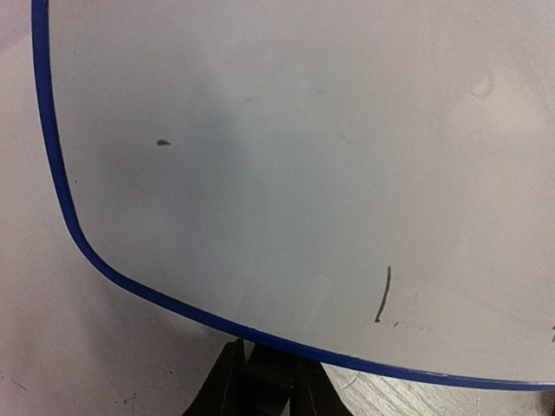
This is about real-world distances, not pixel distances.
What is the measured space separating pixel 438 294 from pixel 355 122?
9.1 centimetres

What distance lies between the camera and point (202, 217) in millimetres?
124

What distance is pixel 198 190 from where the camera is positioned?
0.129m

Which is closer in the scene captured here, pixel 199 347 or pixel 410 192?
pixel 199 347

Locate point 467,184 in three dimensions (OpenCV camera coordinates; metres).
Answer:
(0.101, -0.009, 0.127)

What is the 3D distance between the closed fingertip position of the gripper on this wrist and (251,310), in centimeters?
1.8

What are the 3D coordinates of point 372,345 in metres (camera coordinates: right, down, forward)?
(0.039, 0.054, 0.098)

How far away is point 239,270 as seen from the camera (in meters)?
0.113

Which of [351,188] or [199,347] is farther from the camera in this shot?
[351,188]

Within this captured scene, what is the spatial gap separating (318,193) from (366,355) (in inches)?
2.74

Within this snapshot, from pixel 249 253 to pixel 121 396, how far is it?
0.263 ft

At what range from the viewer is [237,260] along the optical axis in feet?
0.378

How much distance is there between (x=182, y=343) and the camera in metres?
0.099

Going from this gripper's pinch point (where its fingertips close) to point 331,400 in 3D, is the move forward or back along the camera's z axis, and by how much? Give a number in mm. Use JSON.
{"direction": "back", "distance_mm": 35}

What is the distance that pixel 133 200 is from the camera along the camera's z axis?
128 mm

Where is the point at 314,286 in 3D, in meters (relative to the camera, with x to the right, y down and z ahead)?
(0.017, 0.032, 0.109)

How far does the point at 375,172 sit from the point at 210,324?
0.097m

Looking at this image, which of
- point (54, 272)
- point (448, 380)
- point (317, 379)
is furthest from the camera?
point (54, 272)

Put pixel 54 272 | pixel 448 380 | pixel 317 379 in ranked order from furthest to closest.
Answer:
pixel 54 272 > pixel 448 380 > pixel 317 379

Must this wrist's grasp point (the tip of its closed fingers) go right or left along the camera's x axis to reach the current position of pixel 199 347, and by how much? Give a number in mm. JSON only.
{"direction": "left", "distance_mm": 26}

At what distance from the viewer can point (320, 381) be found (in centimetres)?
6.7

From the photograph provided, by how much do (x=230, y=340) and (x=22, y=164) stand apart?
15.9cm

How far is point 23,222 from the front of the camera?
0.120 metres

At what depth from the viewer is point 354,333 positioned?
0.100m

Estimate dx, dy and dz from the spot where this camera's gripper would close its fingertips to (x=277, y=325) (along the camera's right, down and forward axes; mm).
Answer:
(3, -7, 9)

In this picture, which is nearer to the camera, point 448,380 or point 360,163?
point 448,380

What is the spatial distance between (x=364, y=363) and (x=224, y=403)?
62 millimetres
